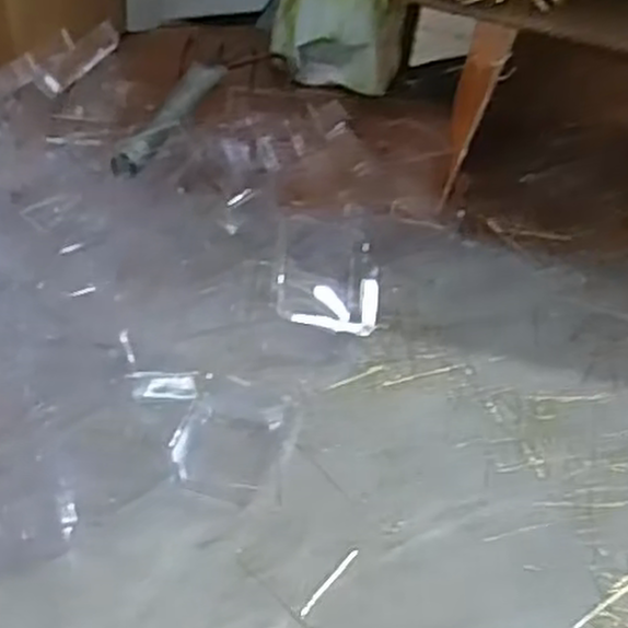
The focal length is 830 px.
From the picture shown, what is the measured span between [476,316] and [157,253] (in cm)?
24.6

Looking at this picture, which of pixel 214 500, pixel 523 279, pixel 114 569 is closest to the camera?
pixel 114 569

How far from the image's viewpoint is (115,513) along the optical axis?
18.32 inches

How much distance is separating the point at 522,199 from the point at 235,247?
0.26 meters

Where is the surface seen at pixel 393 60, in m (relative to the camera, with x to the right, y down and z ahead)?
(0.078, -0.263, 0.943)

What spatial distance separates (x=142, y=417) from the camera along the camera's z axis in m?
0.51

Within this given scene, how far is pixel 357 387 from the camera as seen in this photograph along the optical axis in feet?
1.88

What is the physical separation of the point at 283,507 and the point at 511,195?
1.290 ft

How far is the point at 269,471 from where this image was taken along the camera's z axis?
0.51m

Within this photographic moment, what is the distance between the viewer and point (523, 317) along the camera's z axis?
2.174 feet

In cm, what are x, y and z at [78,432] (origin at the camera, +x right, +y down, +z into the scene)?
(-14.6, 7.4, 49.3)

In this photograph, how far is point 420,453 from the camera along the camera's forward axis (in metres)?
0.54

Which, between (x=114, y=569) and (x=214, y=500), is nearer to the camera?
(x=114, y=569)

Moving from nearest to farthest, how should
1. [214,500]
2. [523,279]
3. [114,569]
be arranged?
[114,569]
[214,500]
[523,279]

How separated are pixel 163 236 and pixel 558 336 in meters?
0.30

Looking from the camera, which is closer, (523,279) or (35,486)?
(35,486)

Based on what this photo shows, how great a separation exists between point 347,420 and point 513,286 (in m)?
0.21

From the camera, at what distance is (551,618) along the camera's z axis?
1.491 ft

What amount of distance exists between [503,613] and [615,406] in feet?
0.65

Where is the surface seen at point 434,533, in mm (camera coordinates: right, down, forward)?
(70, 131, 490)

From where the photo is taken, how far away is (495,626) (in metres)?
0.45

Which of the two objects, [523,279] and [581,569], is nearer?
[581,569]

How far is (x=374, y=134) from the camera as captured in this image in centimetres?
95.4
